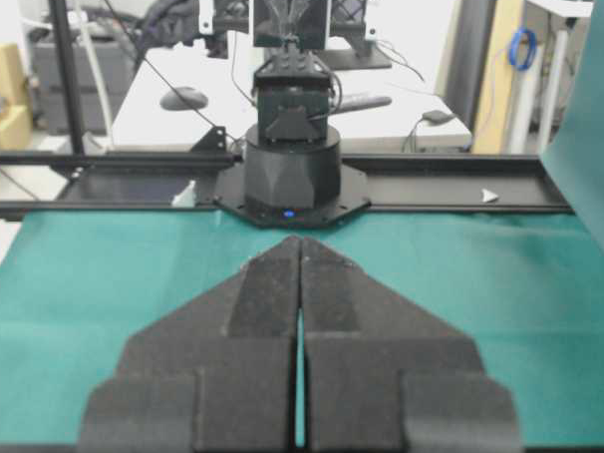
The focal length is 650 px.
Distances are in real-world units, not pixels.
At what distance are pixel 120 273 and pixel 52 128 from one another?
2957mm

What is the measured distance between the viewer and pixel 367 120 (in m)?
1.188

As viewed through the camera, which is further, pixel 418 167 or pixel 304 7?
pixel 418 167

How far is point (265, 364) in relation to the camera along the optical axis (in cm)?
9.1

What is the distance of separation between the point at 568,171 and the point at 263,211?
0.364m

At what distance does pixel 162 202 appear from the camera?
2.731 ft

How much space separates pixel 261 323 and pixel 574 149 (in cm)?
72.9

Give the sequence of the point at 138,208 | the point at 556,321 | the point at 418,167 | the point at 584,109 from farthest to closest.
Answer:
the point at 418,167, the point at 138,208, the point at 584,109, the point at 556,321

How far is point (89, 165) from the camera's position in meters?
0.931

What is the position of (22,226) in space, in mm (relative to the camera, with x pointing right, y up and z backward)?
(-334, -1, -773)

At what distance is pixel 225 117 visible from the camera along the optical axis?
3.736ft

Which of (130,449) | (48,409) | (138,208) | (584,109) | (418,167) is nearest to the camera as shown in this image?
(130,449)

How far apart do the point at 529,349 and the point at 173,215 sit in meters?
0.444

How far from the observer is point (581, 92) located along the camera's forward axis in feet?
2.362

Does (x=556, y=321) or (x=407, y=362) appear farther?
(x=556, y=321)

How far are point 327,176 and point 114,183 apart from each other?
303 millimetres

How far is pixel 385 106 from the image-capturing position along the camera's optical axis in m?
1.257

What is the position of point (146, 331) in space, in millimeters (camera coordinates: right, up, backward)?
(-23, -16, -97)

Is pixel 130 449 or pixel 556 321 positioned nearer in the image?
pixel 130 449

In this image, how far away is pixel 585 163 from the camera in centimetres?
72.3

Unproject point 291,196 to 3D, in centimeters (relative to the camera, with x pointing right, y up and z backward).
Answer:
(-1.3, 3.7, -79.1)

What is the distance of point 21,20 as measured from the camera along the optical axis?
332.3cm

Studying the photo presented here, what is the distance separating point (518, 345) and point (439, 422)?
559mm
